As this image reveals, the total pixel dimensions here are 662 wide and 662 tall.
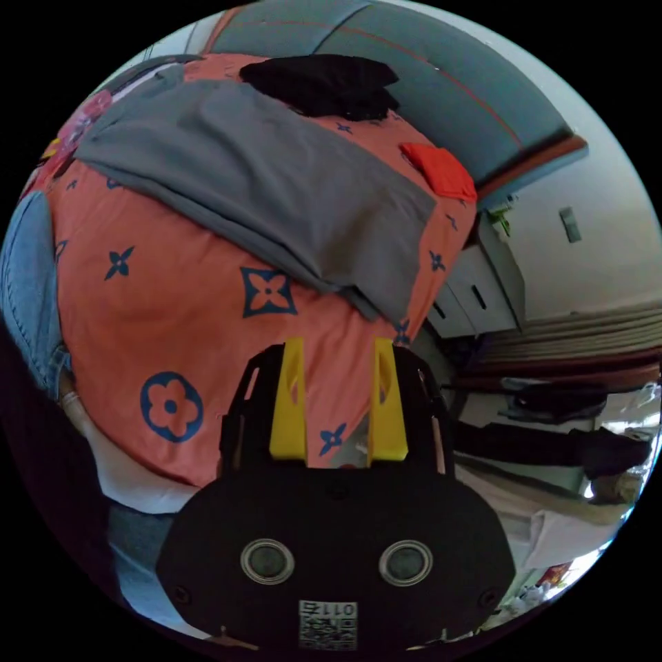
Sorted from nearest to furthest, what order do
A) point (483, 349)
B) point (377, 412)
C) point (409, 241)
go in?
1. point (377, 412)
2. point (409, 241)
3. point (483, 349)

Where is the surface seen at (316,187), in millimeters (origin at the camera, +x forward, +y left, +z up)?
(241, 24, 226)

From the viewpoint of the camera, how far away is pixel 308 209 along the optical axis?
0.760ft

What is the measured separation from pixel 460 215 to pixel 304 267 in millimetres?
547

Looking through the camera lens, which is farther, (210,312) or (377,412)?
(210,312)

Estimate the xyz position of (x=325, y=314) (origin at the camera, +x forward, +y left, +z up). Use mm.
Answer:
(228, 7, 26)

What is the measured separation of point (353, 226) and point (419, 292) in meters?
0.150

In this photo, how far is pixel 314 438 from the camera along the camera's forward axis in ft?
0.702

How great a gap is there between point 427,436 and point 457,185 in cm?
72.3

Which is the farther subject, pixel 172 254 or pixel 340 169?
pixel 340 169

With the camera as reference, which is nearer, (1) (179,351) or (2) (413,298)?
(1) (179,351)

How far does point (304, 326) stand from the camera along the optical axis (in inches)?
8.51

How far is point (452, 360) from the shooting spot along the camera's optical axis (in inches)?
51.68

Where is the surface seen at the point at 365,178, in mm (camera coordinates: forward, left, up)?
(285, -63, 295)

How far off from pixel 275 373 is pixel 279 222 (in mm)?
209

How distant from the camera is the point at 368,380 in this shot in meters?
0.242

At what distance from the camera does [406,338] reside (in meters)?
0.276

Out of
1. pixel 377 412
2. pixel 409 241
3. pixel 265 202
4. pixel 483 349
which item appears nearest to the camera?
pixel 377 412

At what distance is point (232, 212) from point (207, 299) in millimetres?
113

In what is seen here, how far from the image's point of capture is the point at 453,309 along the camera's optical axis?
94.2 cm

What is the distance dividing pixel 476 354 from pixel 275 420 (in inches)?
56.01

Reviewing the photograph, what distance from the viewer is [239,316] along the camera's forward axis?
0.187m

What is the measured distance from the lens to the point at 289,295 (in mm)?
213
